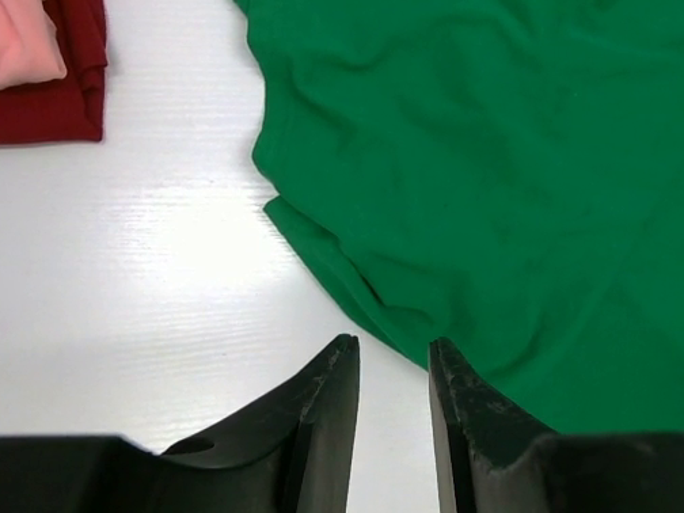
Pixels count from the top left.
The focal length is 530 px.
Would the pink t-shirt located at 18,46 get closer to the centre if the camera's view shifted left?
Yes.
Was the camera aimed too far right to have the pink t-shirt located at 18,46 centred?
Yes.
